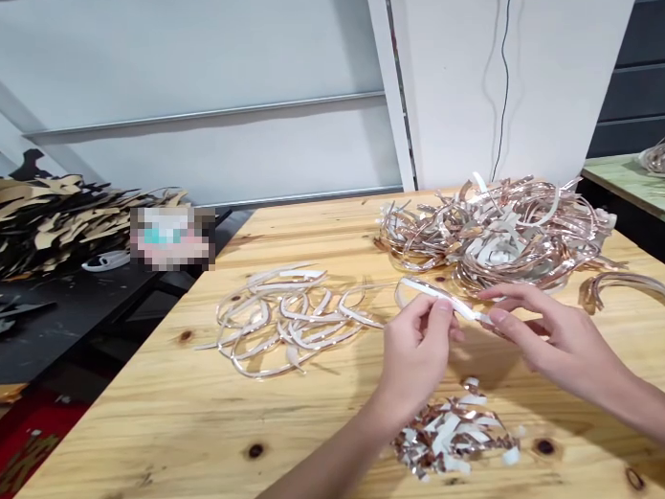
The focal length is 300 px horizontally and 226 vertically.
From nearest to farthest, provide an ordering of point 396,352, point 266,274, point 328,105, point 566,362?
point 566,362 < point 396,352 < point 266,274 < point 328,105

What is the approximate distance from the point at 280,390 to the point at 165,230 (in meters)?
0.52

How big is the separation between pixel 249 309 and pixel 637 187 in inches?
32.30

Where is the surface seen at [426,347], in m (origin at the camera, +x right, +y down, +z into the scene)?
(0.080, 0.111, 0.246)

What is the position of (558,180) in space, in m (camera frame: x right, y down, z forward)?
(0.597, -0.247, 0.679)

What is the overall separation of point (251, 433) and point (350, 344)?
0.471ft

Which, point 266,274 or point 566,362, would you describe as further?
point 266,274

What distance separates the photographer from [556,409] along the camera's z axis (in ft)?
0.83

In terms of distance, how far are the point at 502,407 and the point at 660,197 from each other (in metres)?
0.61

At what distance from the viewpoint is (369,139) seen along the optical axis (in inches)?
30.00

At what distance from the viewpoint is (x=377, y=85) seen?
2.077ft

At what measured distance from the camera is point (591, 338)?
19.8 centimetres

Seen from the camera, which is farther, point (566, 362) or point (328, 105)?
point (328, 105)

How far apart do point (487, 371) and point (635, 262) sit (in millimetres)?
340

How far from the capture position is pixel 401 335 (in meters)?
0.26

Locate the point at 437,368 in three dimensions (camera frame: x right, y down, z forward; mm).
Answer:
(87, 132, 242)

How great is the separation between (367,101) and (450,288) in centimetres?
59.9

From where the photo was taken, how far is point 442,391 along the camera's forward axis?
0.31m

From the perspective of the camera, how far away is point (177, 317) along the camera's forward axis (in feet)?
1.80

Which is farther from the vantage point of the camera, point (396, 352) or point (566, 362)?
point (396, 352)

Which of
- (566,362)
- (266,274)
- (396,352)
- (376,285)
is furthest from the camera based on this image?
(266,274)

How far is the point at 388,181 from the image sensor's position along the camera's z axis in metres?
0.81

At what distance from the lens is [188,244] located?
27.63 inches
